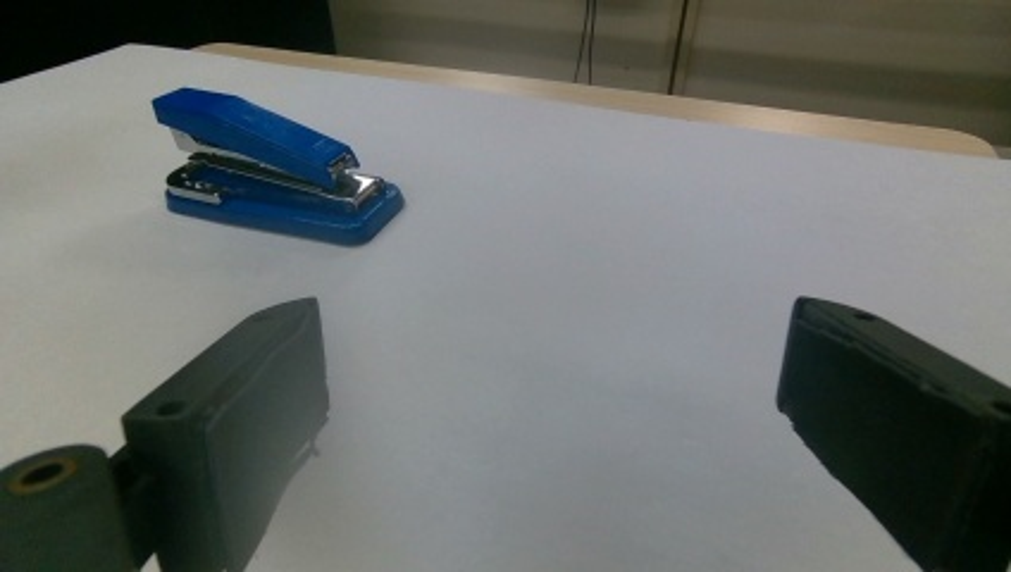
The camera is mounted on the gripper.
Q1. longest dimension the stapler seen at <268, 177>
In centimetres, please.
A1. 12.1 cm

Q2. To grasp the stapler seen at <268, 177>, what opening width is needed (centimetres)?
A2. 5.8 cm

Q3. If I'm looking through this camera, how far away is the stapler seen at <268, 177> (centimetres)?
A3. 27.0 cm

